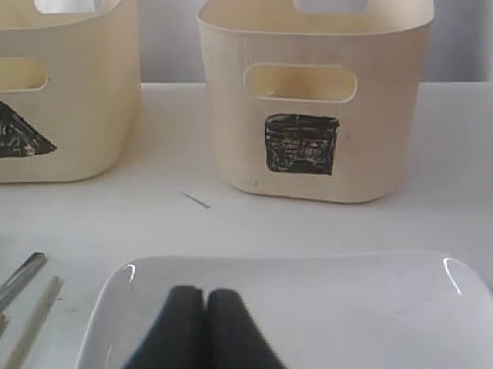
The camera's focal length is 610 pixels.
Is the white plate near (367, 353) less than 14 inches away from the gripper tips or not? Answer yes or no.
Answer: yes
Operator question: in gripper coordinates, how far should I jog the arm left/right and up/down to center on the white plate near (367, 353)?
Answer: 4.0 inches to the right, 6.4 inches down
